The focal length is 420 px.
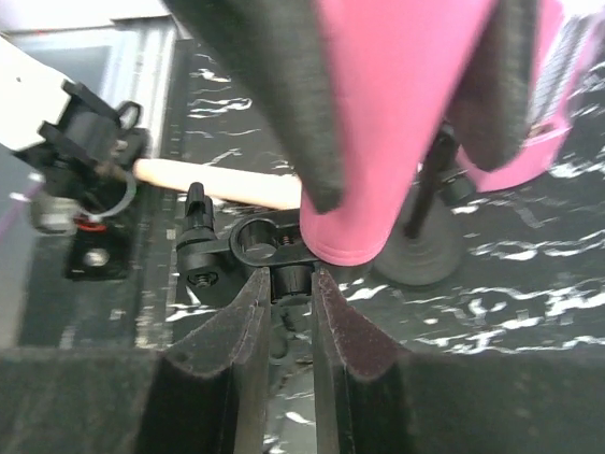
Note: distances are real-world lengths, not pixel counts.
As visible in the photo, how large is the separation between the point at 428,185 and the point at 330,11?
0.28m

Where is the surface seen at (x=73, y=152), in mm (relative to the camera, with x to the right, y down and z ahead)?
(-198, -65, 359)

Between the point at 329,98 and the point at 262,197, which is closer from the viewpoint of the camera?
the point at 329,98

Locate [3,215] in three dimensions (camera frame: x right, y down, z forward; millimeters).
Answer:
(-350, -13, 483)

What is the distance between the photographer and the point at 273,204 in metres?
0.45

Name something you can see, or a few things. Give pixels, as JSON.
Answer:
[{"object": "clip ring", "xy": [260, 239]}]

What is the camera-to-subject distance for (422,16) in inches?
2.57

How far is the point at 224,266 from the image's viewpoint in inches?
6.07

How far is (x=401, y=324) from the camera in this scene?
0.41 meters

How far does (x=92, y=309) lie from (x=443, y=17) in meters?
0.45

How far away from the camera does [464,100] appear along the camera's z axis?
92mm

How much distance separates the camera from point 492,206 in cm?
46.4

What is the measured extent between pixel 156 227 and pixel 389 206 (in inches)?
16.07

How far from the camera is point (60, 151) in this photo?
1.167 ft

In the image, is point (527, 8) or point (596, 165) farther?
point (596, 165)

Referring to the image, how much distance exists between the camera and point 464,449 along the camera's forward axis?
0.03 meters

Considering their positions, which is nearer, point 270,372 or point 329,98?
point 329,98

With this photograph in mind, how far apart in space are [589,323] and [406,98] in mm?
428
